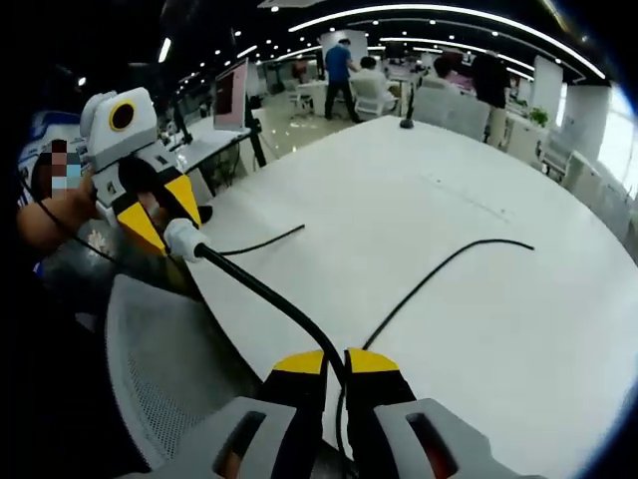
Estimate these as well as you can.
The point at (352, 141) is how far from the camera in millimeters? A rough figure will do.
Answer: That's 746 mm.
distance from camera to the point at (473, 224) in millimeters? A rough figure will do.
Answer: Approximately 389 mm.
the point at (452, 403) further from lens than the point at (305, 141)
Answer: No.
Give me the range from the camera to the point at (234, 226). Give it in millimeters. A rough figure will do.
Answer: It's about 472 mm away.
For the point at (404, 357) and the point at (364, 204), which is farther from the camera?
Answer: That would be the point at (364, 204).
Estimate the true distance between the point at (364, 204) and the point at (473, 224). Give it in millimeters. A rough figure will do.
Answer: It's about 258 mm.
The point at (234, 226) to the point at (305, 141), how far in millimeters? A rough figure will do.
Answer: The distance is about 2729 mm.
